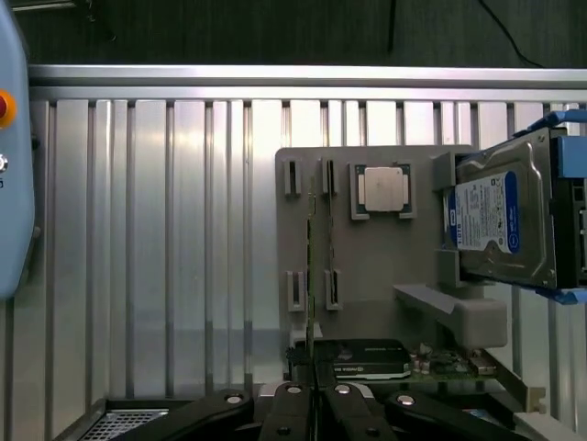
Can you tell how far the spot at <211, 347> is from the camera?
Approx. 0.363 m

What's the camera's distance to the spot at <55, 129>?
Approx. 0.368 m

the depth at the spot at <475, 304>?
Approx. 0.229 m

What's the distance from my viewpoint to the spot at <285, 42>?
Approx. 1.239 m

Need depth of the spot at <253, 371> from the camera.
Approx. 0.363 m

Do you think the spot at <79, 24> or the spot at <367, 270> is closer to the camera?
The spot at <367, 270>

